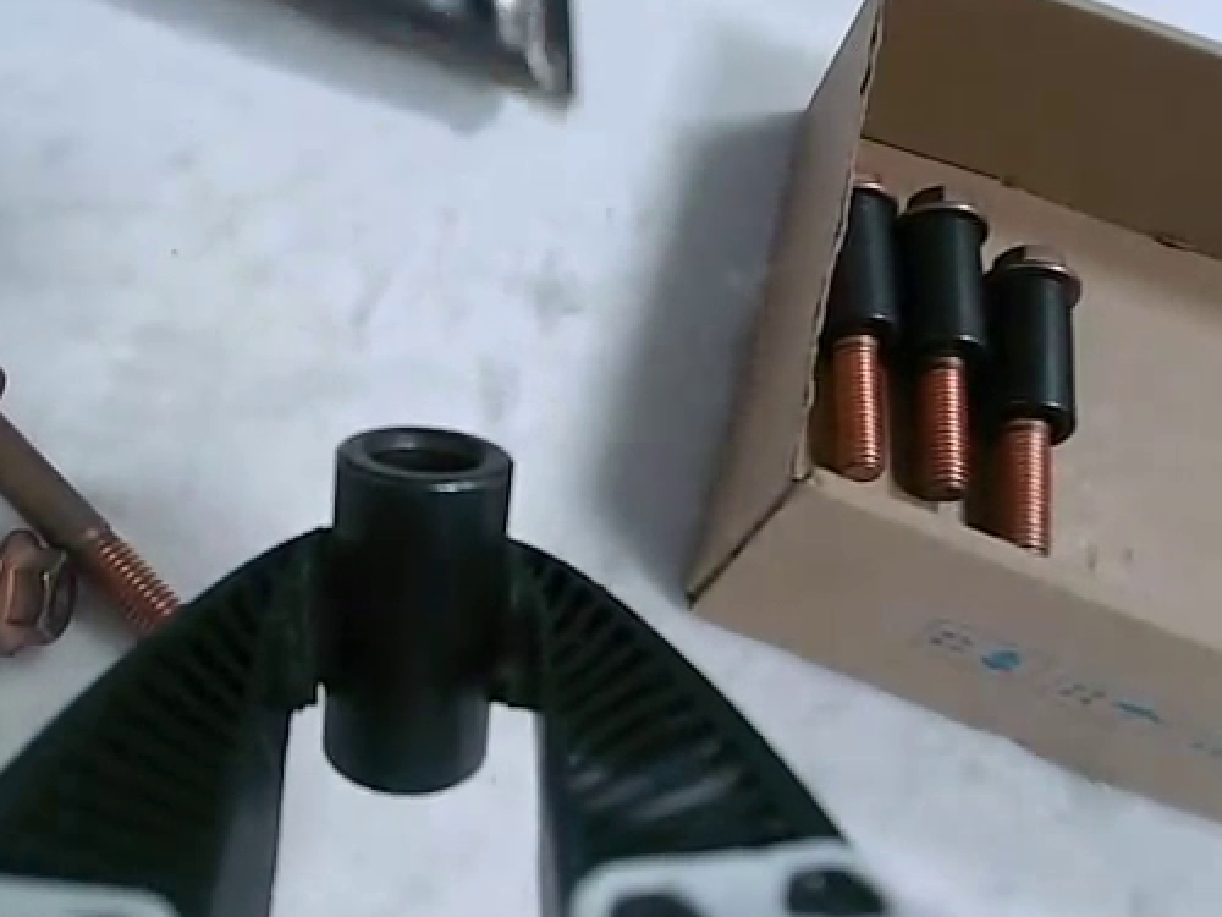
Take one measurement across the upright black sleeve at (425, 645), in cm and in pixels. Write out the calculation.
Physical size ≈ 4.3 cm
Edges: (425, 429), (425, 793)
Size in pixels = 793 − 429 = 364 px
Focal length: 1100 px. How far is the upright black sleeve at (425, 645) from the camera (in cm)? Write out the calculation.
Distance from the camera = focal length × physical size / size in pixels = 1100 × 4.3 / 364 = 13.0 cm
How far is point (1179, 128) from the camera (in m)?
0.244
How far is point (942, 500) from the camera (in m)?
0.219
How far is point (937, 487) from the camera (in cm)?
21.6
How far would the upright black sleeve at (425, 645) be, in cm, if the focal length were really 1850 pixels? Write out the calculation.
Distance from the camera = focal length × physical size / size in pixels = 1850 × 4.3 / 364 = 21.9 cm
